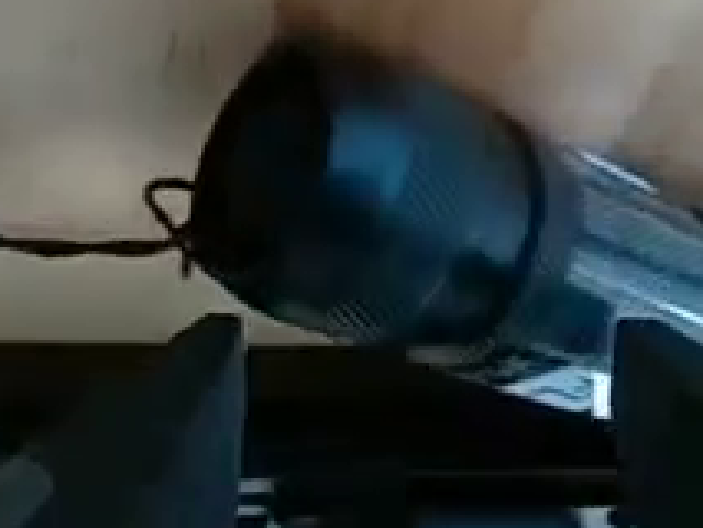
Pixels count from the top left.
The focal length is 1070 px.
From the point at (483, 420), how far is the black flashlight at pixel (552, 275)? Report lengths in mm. 61 millimetres.
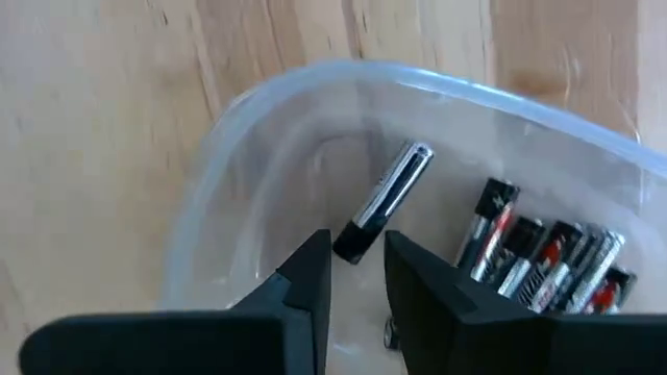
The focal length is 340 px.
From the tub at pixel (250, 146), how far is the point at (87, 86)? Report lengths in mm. 52 millimetres.
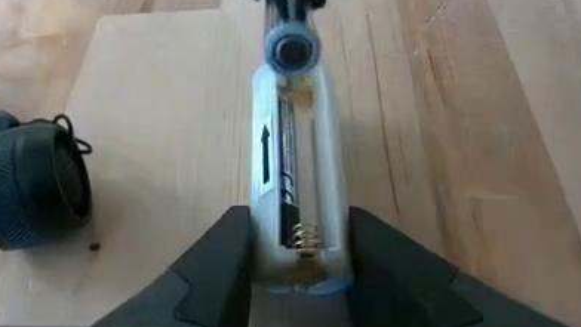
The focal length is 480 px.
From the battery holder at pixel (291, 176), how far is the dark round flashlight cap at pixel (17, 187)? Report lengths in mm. 57 millimetres.
